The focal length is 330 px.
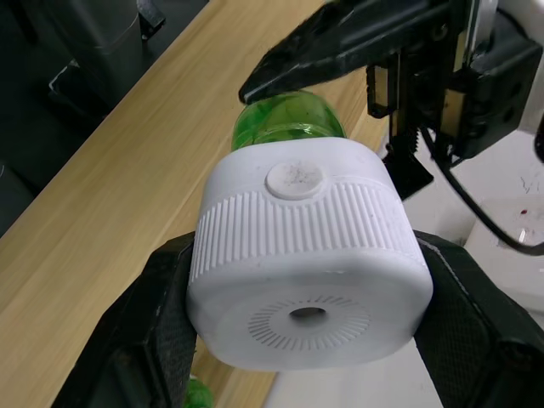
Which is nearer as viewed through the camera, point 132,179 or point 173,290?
point 173,290

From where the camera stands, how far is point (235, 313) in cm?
7.1

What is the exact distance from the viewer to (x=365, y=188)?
72 mm

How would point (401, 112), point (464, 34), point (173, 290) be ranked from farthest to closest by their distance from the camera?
point (401, 112) > point (464, 34) > point (173, 290)

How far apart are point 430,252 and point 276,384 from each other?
13.90 inches

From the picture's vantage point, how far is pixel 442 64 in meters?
0.112

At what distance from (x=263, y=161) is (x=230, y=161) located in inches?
0.40

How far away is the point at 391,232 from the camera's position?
0.068 m

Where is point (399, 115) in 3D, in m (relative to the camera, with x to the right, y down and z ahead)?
(0.055, -0.039, 0.147)

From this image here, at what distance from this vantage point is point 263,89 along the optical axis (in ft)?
0.312

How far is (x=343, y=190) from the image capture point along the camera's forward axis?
0.232 ft

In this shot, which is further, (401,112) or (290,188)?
(401,112)

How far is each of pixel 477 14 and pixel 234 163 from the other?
8.4cm

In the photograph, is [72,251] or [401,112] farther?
[72,251]

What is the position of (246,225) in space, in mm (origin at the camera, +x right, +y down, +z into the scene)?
(-6, 5, 69)

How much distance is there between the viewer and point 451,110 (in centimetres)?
12.0

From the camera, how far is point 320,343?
0.087 metres

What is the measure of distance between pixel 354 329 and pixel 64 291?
10.63 inches

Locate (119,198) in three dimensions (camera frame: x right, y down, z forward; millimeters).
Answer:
(-138, -4, 294)

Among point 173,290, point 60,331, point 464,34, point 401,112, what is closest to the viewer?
point 173,290

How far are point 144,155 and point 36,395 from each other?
8.28 inches

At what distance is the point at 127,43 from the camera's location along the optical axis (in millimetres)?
400
